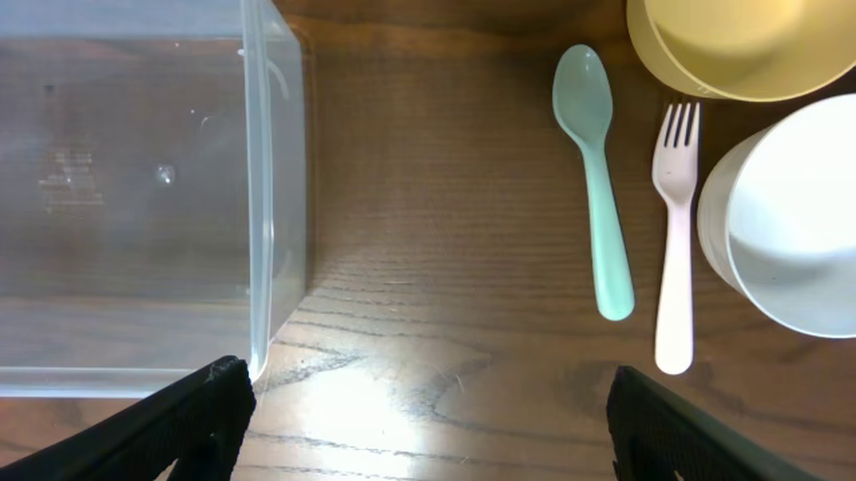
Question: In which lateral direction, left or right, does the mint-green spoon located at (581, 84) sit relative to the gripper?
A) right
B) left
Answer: A

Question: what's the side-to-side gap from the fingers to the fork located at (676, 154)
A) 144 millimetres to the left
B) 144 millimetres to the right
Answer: B

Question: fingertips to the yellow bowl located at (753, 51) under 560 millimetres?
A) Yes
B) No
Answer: A

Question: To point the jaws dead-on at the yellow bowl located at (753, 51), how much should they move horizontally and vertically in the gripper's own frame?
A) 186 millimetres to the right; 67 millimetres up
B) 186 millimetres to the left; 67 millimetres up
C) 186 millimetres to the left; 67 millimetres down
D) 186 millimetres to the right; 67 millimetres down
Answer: A

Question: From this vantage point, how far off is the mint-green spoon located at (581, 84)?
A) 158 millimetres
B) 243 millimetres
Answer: B

